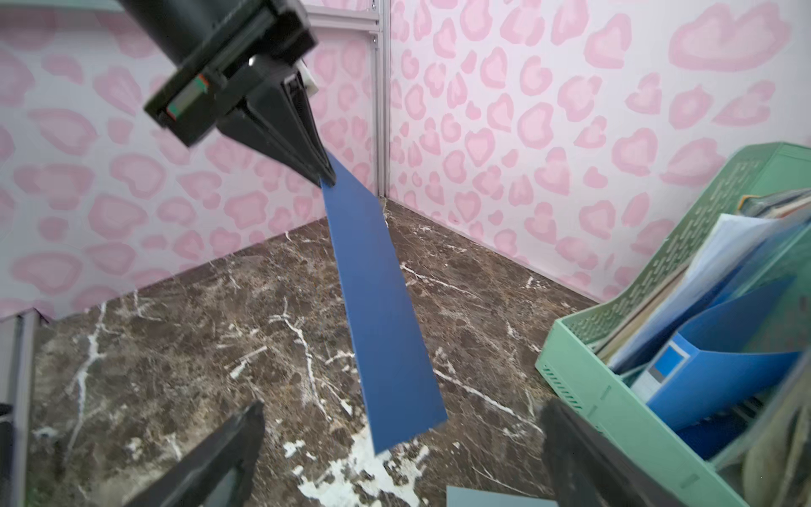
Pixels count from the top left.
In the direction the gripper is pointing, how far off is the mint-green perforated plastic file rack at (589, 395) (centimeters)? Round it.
16
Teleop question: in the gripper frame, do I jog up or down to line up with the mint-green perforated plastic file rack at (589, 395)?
down
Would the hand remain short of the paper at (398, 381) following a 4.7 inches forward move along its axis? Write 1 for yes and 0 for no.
0
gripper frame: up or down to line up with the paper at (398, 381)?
down
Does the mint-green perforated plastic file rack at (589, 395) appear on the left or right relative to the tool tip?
right
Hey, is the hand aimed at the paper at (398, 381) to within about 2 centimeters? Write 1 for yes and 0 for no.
0
